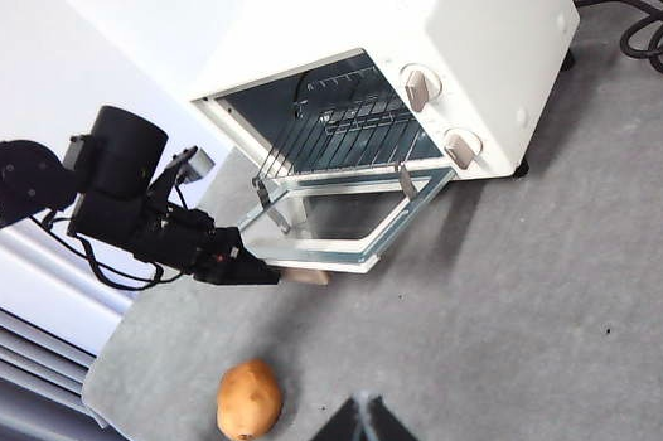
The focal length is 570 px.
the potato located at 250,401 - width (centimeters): 7
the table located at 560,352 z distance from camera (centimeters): 45
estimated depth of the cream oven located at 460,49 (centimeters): 46
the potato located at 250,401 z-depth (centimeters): 56
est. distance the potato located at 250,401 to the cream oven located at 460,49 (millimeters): 372
